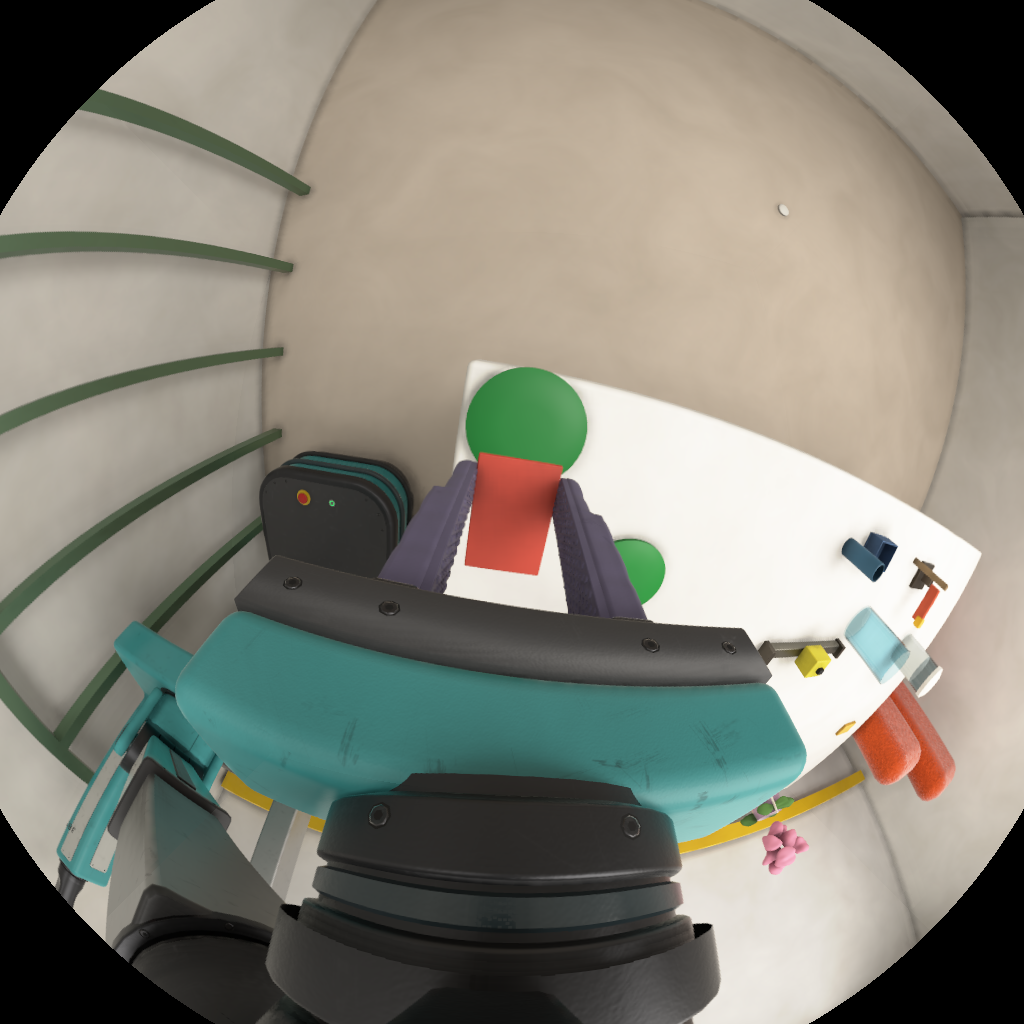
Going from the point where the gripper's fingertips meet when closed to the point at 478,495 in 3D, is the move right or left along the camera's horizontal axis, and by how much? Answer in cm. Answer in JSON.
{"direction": "left", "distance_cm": 2.2}

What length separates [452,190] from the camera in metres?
0.756

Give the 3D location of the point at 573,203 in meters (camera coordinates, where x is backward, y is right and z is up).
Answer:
(-0.770, 0.183, 0.916)

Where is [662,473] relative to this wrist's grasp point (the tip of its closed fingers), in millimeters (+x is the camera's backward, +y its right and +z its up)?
(-160, 163, 29)

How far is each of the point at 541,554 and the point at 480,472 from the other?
64 millimetres

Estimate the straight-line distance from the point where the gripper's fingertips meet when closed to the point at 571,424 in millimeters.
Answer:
153

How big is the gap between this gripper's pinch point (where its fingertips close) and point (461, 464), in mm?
36

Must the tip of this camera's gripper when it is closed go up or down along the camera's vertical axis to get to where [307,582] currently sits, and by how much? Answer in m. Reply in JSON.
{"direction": "down", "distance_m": 0.030}

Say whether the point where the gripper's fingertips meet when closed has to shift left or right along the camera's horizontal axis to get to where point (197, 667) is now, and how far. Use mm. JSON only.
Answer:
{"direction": "left", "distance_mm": 58}

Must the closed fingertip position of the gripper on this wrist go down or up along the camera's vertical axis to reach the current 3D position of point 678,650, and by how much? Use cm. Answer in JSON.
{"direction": "down", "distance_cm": 4.6}

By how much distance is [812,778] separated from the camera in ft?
3.670

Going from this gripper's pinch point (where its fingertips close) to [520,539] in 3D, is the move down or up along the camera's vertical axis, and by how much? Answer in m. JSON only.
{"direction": "down", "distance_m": 0.030}

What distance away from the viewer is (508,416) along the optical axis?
32.9 cm

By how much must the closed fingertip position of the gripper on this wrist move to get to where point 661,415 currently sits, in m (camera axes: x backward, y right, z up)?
(-0.132, 0.153, 0.087)

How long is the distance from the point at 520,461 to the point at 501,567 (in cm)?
7.0

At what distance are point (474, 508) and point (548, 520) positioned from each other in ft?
0.146

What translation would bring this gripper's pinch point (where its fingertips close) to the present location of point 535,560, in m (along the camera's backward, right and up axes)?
(-0.015, 0.012, -0.044)

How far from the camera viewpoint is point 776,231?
0.719 metres

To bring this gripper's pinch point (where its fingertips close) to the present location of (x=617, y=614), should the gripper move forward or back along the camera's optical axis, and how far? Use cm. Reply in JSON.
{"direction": "back", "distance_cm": 11.0}

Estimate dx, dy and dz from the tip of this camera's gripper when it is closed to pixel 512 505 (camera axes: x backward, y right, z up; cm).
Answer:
(0.0, -0.2, -1.0)
